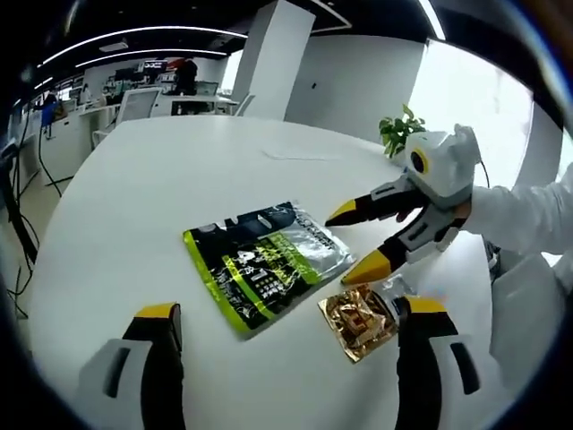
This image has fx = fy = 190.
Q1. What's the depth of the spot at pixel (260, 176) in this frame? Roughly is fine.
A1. 13 inches

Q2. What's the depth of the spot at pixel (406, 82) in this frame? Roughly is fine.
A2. 71 inches

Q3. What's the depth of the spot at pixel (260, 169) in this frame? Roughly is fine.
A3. 14 inches

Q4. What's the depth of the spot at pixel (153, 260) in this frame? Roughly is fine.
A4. 5 inches

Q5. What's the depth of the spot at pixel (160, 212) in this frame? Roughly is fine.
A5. 7 inches

